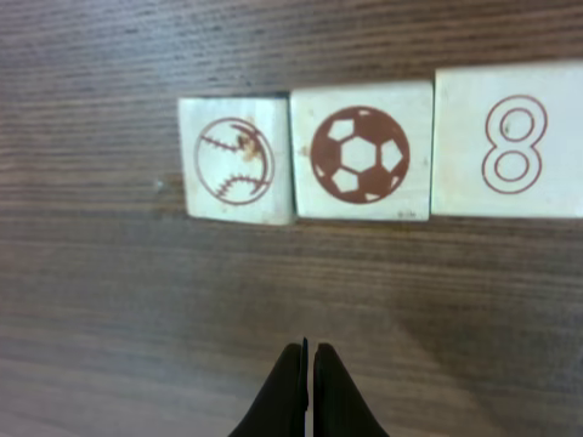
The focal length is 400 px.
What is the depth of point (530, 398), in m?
0.123
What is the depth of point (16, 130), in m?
0.148
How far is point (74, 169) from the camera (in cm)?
14.6
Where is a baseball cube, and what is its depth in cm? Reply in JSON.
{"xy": [236, 147], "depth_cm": 9.2}
